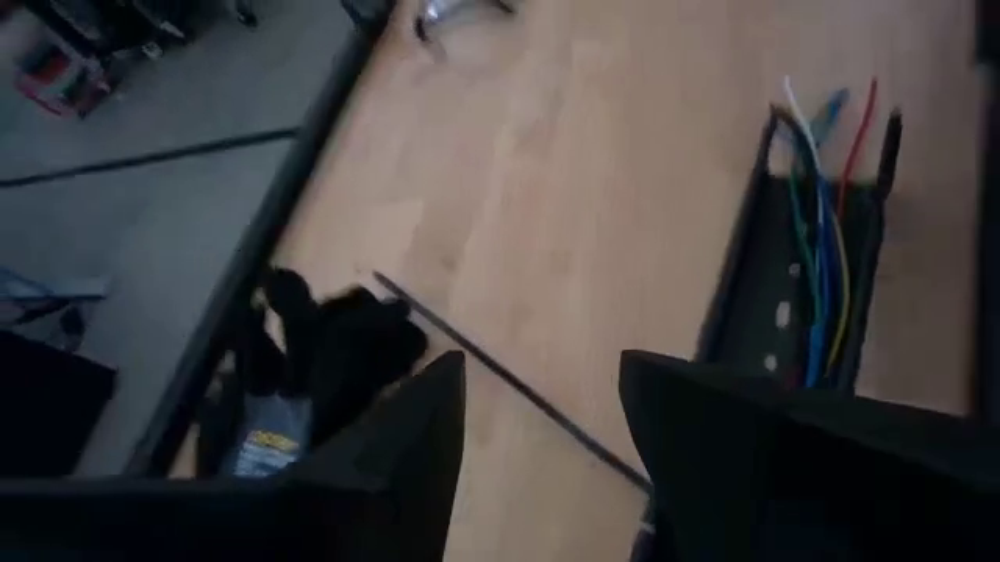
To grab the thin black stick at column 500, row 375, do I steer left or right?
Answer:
left
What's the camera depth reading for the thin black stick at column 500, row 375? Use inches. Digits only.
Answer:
10.6
